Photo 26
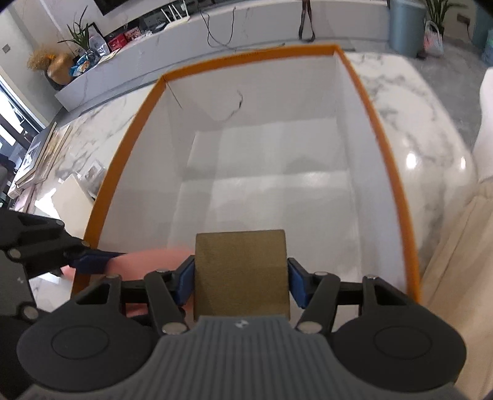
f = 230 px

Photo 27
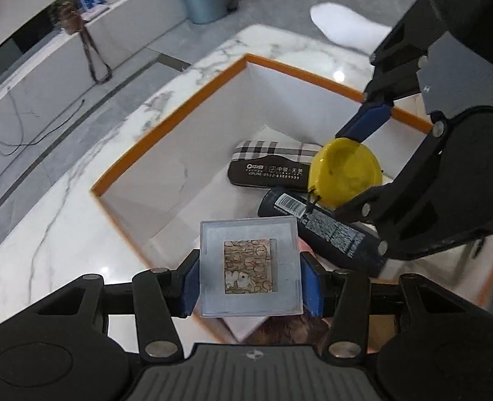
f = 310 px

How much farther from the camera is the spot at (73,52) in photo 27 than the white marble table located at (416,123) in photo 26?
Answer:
100 centimetres.
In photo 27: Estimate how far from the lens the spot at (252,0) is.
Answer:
Around 154 centimetres.
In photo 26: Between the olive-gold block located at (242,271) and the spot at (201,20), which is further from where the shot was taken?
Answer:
The spot at (201,20).
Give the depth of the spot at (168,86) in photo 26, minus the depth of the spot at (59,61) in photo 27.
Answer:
-97 centimetres.
